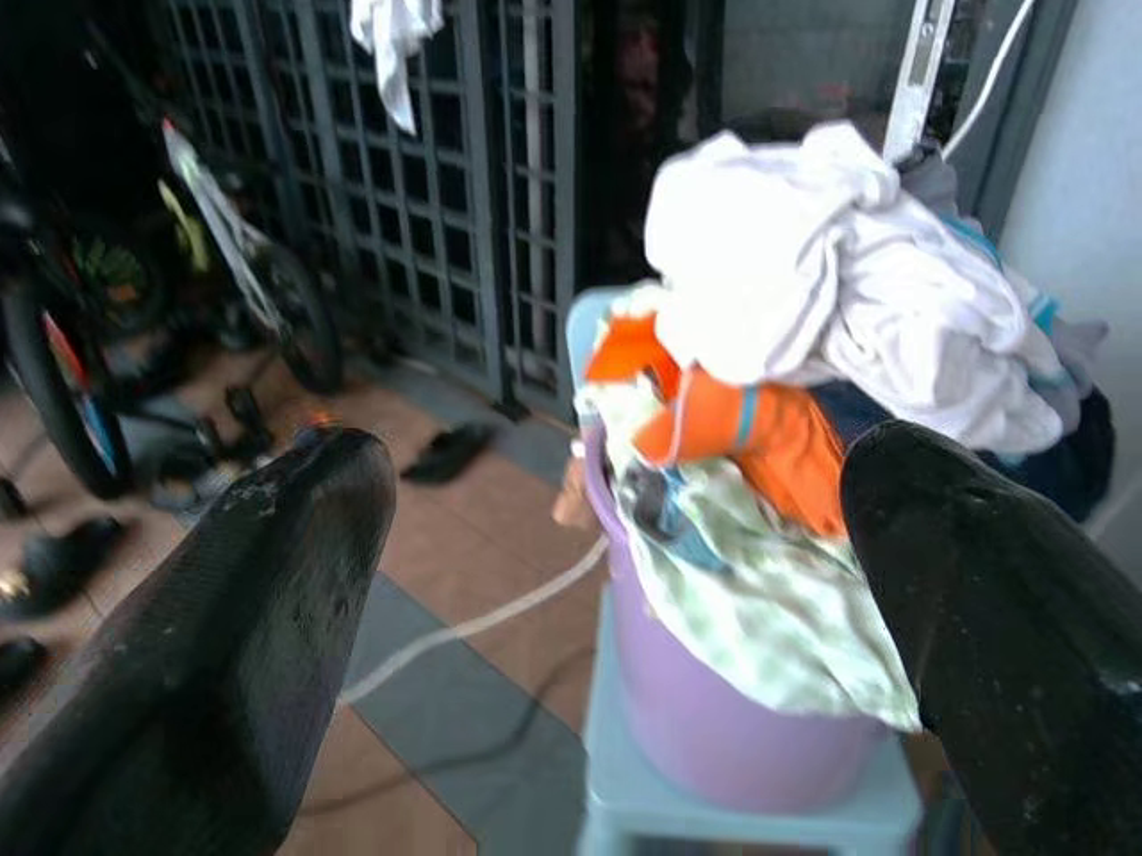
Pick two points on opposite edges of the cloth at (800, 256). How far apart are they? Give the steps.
Physical size ≈ 23.8 cm
Opposite edges: (648, 216), (1029, 317)
Size in pixels = √((1029 − 648)² + (317 − 216)²) = 394 px
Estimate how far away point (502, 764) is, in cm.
96.1
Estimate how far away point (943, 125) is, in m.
0.979
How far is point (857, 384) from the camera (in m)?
0.392
